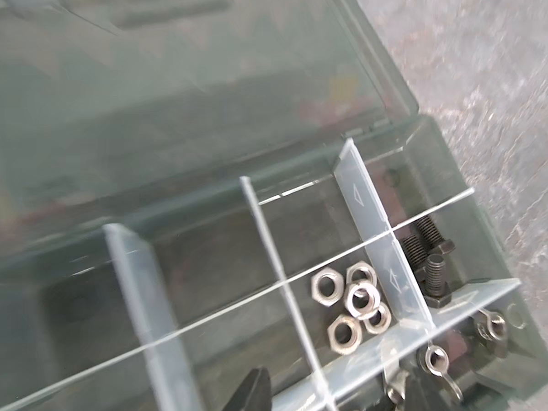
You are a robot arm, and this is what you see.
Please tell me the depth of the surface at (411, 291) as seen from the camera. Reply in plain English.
The surface at (411, 291) sits about 17.9 centimeters away.
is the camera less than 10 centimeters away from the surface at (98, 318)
no
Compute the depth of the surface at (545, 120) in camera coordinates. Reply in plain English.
Roughly 27.7 centimeters.
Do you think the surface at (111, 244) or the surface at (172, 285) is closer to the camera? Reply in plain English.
That would be the surface at (111, 244).
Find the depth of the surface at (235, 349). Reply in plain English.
Its depth is about 21.6 centimeters.
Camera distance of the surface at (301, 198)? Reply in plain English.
Somewhere near 24.4 centimeters.
